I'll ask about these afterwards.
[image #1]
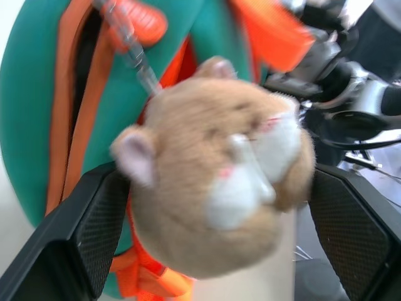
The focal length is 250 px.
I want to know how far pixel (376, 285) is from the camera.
Around 60 mm.
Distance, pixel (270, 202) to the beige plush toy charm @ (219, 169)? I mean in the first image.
Around 21 mm.
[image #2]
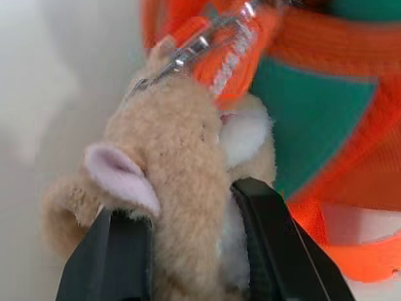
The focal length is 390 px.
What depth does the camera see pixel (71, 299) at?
Around 58 mm.
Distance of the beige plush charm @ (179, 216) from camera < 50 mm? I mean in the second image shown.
Nope.
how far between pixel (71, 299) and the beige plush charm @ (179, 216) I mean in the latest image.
Around 23 mm.
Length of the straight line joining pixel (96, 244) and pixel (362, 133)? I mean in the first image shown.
Around 345 mm.
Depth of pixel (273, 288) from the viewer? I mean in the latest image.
Around 62 mm.
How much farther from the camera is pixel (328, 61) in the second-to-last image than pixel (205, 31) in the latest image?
166 mm.
